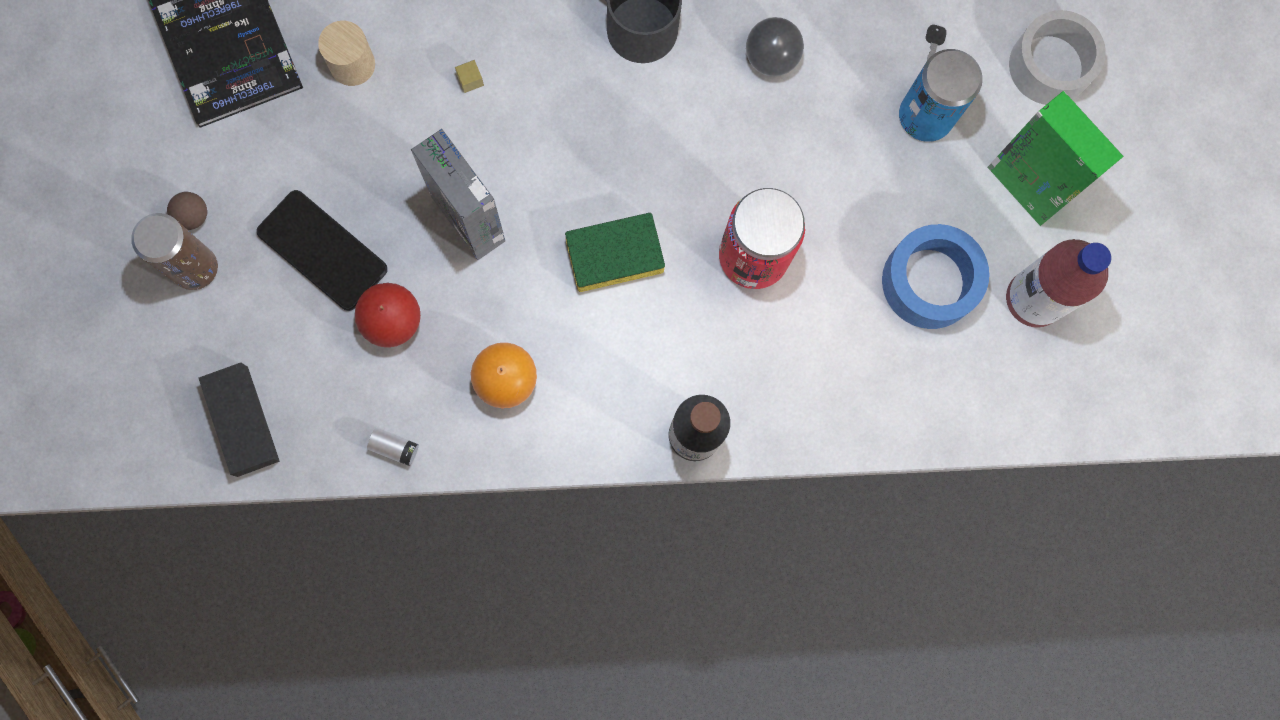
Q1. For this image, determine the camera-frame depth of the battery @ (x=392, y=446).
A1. About 1.43 metres.

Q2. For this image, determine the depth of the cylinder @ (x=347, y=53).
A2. About 1.47 metres.

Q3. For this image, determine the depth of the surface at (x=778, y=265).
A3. About 1.40 metres.

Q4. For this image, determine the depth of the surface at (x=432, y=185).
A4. About 1.39 metres.

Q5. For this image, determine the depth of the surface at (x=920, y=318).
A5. About 1.46 metres.

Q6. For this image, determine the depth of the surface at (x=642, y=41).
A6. About 1.48 metres.

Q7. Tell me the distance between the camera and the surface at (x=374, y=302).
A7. About 1.42 metres.

